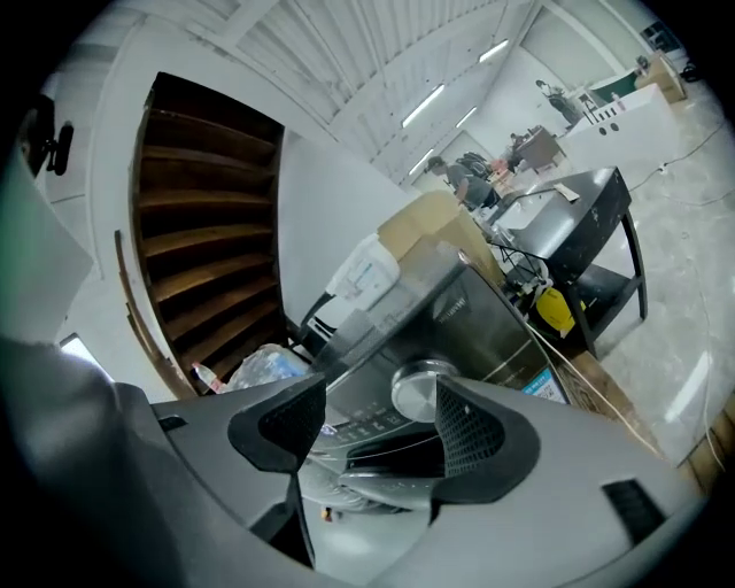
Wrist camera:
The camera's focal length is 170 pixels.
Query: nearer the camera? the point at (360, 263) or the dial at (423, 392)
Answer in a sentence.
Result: The dial at (423, 392) sits closer.
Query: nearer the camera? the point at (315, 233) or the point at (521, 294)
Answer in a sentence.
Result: The point at (521, 294) sits closer.
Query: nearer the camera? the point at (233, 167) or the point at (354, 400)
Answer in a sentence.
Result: The point at (354, 400) sits closer.
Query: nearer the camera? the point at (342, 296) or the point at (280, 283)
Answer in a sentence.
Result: The point at (342, 296) sits closer.
